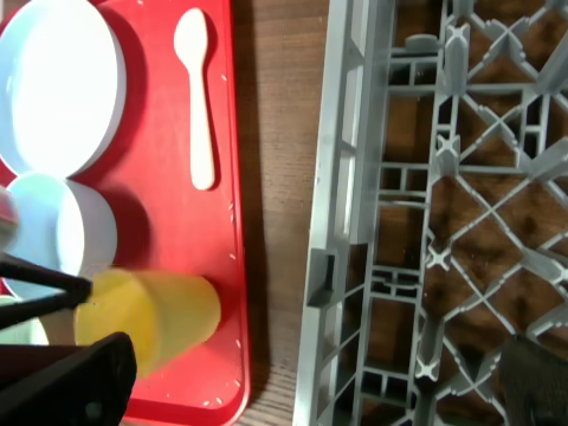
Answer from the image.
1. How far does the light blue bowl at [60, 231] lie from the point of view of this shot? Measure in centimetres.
40.6
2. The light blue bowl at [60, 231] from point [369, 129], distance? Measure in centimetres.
33.2
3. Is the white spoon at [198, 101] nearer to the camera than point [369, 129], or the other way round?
point [369, 129]
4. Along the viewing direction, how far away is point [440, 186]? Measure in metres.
0.253
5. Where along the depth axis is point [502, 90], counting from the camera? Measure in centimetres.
22.7
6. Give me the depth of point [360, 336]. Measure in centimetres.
26.2
